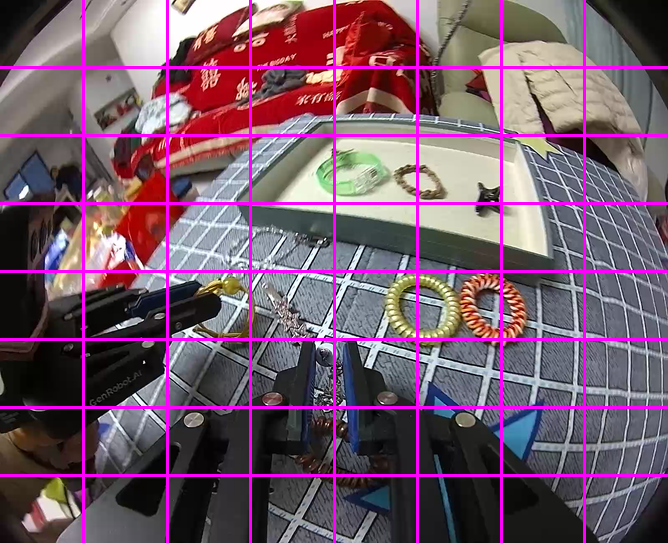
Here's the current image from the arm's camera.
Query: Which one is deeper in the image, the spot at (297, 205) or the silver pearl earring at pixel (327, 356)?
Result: spot at (297, 205)
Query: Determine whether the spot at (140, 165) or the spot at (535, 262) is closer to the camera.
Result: spot at (535, 262)
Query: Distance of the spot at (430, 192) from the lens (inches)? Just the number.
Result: 9.0
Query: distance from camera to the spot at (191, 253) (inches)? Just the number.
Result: 10.9
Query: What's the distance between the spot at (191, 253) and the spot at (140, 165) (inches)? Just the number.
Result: 19.9
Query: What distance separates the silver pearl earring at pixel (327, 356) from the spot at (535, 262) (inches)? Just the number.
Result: 6.3
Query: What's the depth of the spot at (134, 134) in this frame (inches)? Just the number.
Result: 63.9
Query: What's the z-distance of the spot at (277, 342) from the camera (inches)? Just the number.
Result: 7.4
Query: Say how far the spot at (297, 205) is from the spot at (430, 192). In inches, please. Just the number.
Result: 5.6
